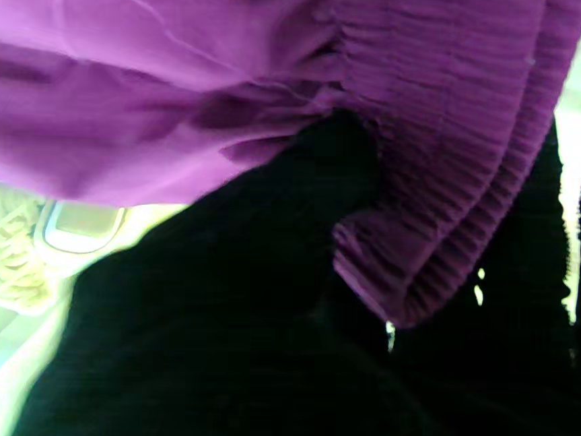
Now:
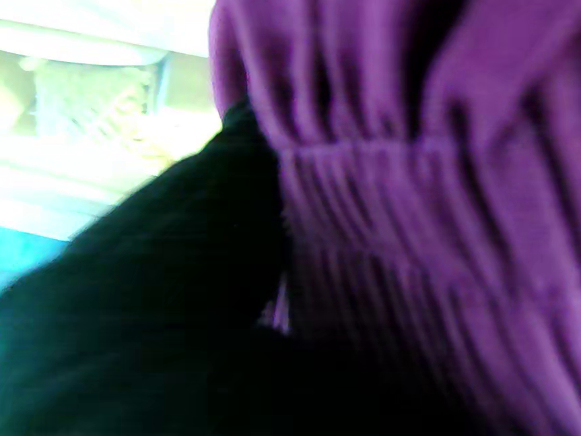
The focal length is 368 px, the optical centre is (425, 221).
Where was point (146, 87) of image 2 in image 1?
[45, 203]
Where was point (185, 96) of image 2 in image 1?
[85, 212]
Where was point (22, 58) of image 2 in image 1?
out of view
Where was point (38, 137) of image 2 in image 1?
out of view
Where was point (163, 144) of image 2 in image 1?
[51, 266]
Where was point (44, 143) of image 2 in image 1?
out of view
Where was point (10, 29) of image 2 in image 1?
out of view
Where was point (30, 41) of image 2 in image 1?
out of view
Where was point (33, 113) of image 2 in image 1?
out of view
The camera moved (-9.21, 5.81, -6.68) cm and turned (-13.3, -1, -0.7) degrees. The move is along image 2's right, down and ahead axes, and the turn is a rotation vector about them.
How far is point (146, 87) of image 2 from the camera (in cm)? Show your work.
Same point in image 1: (45, 203)
Lens distortion: too large to triangulate
Depth ≈ 57.1 cm
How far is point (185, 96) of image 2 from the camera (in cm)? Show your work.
Same point in image 1: (85, 212)
Lens distortion: small
Without the rotation = (85, 212) rotated by (13.3, 1, 0.7) degrees = (86, 121)
Parallax in x = 86 - 185 = -99 px
Pixels from centre = 86 - 425 = -339 px
Depth = (focal length * move right - pixels from centre * move ahead) / parallax = (368 * (-9.21) - (-339) * (-6.68)) / (-99) = (-3389.28 - 2264.52) / (-99) = -5653.8 / (-99) = 57.1 cm
